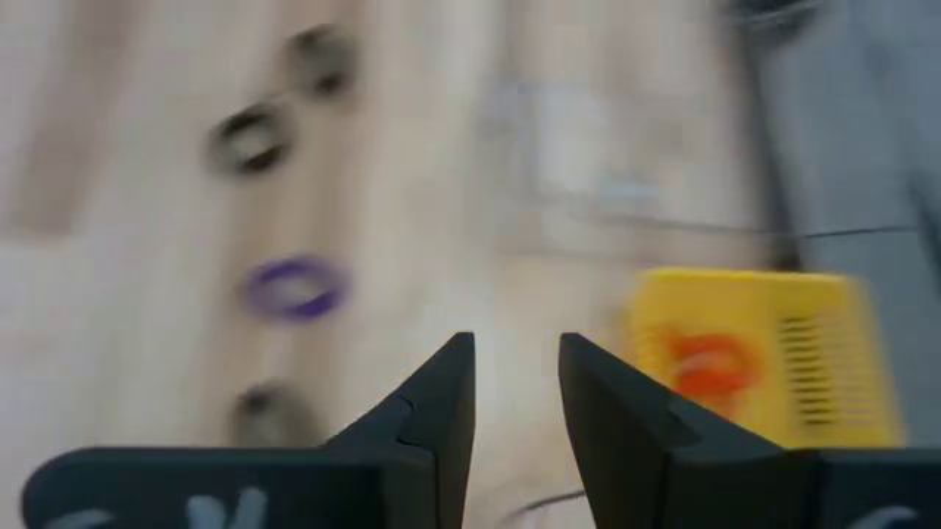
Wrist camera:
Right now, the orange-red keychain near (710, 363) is 270 mm from the gripper tips.
